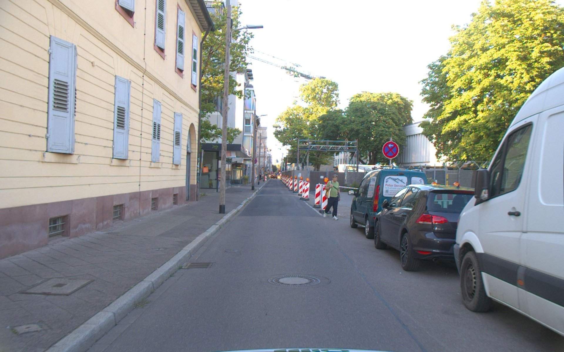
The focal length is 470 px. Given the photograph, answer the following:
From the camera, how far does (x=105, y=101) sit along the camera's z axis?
11.5 meters

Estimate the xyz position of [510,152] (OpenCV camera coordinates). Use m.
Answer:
(2.42, -0.21, 5.14)

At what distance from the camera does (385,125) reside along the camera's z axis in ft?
228

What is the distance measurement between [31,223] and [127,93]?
211 inches

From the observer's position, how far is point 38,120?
8.25 m

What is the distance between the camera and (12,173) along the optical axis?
7.48m

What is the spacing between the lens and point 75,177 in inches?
388

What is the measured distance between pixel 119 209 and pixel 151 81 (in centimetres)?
449

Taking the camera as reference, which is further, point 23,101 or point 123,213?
point 123,213

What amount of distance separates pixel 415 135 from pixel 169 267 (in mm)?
67284

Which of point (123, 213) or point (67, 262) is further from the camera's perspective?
point (123, 213)

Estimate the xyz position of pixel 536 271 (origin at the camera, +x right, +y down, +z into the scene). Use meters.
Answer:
(2.28, 0.86, 4.33)

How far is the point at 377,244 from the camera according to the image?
11296mm

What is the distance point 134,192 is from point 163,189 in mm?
3583

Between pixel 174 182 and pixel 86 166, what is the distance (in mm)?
8979

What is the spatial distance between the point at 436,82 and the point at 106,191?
3891 cm

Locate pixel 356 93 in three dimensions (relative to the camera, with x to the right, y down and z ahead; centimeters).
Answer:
(1135, -1230, 7667)

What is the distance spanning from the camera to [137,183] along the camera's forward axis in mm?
14270

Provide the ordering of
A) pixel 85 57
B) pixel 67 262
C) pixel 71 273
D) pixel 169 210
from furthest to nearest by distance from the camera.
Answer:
pixel 169 210 → pixel 85 57 → pixel 67 262 → pixel 71 273

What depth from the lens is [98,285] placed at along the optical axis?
608 cm

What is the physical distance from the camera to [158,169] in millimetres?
16884

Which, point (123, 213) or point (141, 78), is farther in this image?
point (141, 78)

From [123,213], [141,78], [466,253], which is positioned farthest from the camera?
[141,78]
